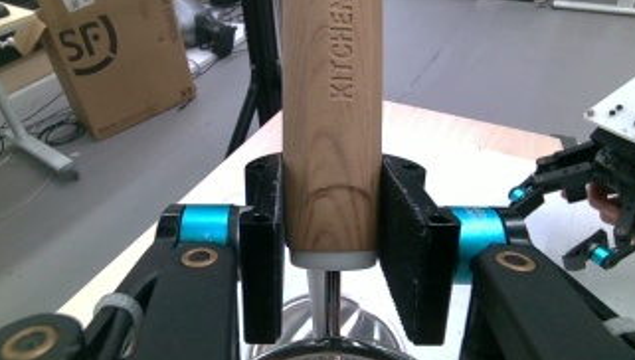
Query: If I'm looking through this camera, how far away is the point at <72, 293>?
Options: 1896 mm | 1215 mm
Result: 1215 mm
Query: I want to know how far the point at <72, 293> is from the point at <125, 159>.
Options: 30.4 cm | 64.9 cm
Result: 64.9 cm
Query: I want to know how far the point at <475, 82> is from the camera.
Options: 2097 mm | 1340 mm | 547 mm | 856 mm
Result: 2097 mm
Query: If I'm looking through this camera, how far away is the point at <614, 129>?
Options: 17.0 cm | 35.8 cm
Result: 35.8 cm
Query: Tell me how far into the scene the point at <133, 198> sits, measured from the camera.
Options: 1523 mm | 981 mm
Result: 1523 mm
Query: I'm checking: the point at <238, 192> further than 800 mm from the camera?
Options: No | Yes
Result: No
